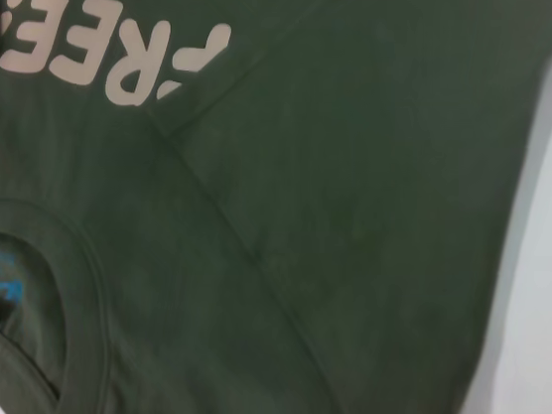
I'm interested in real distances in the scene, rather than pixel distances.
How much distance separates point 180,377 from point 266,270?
0.06 m

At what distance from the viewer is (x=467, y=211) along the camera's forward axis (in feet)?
0.83

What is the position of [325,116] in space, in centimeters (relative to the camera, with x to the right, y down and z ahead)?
(2.4, -4.3, 28.8)

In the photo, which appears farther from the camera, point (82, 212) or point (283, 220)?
point (82, 212)

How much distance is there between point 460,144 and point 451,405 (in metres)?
0.11

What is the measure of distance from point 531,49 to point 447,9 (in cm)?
4.3

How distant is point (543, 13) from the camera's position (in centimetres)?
26.7

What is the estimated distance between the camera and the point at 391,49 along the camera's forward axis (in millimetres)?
286

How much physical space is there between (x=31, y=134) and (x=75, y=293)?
0.344ft

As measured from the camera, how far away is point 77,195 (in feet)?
1.08

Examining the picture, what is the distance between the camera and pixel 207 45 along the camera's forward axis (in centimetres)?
32.6

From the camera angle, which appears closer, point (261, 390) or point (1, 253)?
point (261, 390)

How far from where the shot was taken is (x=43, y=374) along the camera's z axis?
0.31m

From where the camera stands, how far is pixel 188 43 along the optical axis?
33.1 cm

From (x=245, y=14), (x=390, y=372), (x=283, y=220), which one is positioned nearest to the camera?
(x=390, y=372)

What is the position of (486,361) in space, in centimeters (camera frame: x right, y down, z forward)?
(8.2, 6.0, 23.7)

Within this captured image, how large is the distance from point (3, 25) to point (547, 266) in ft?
1.15

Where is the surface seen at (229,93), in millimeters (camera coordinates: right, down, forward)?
(-24, -59, 312)

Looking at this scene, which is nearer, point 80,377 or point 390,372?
point 390,372

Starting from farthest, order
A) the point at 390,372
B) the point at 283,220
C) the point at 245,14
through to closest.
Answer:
the point at 245,14, the point at 283,220, the point at 390,372

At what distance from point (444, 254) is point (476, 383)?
0.05 m

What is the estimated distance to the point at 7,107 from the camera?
0.37 meters

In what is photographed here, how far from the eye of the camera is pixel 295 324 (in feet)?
0.87
